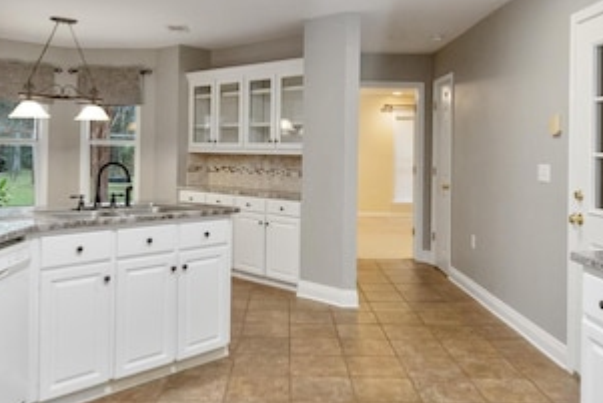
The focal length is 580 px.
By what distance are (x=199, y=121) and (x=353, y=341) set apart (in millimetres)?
3297

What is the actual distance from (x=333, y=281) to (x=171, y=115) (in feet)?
9.11

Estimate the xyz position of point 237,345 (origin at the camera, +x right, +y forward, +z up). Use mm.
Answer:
(-420, 3850, -921)

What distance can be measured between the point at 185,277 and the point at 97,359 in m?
0.61

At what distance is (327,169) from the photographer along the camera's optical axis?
15.9 feet

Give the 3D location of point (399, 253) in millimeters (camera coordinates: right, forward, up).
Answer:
(1222, 7336, -626)

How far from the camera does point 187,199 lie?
6.18m

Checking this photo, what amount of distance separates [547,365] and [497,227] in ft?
4.39

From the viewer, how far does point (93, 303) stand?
2.84 metres

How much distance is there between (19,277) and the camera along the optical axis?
8.14ft

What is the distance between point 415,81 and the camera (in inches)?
265

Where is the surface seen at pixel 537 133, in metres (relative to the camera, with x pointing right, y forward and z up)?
(1.59, 3.89, 0.47)

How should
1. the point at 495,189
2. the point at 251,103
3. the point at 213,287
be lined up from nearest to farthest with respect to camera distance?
the point at 213,287 < the point at 495,189 < the point at 251,103

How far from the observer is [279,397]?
120 inches

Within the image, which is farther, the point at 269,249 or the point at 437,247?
the point at 437,247

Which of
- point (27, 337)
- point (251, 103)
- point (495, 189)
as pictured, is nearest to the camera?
point (27, 337)

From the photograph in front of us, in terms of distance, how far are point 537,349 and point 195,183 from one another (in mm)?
4002

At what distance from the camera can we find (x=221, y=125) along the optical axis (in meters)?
6.04

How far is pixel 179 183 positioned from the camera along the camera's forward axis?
6.41 m

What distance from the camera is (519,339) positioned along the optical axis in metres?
4.03

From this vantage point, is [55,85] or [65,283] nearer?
[65,283]

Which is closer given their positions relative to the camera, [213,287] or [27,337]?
[27,337]

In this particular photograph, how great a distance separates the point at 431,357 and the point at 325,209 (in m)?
1.62
